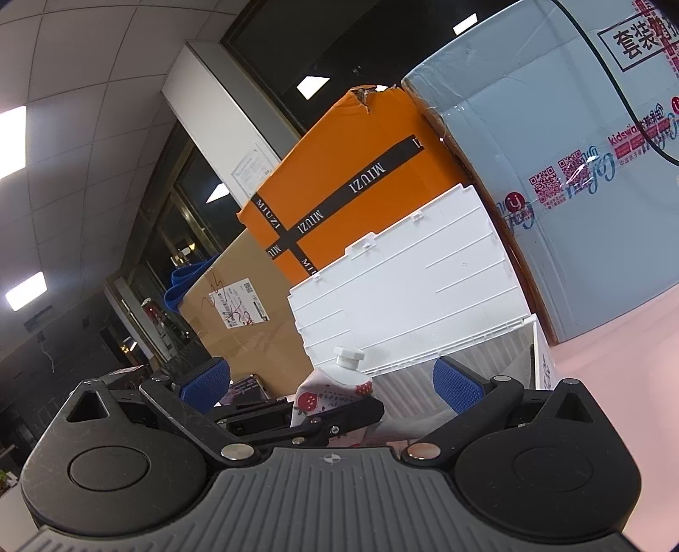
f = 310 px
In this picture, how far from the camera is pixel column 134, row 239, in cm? 380.9 cm.
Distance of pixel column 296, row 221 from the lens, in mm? 304 mm.
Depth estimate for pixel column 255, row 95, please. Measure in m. 1.872 m.
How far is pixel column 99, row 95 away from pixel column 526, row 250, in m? 2.489 m.
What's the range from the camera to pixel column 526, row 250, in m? 0.226 m.
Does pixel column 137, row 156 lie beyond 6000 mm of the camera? No.
